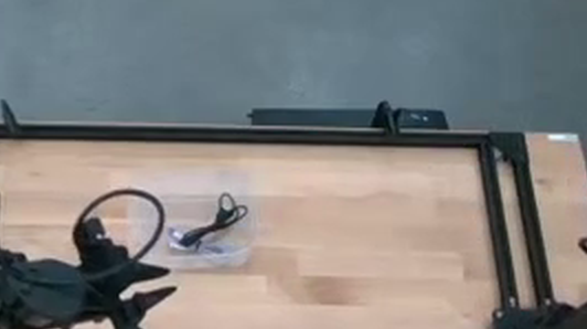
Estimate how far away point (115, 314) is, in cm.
81.2
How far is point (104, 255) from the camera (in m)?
0.758
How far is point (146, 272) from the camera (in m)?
0.860
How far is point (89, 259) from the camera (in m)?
0.774
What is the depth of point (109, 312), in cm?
81.0
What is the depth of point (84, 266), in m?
0.779
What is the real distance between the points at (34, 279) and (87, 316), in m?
0.121
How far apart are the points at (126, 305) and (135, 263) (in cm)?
6.3
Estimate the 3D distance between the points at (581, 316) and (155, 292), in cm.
49.8
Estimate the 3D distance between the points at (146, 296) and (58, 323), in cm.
11.0
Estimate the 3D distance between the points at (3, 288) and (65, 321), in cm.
8.4
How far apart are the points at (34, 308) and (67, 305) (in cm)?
3.2
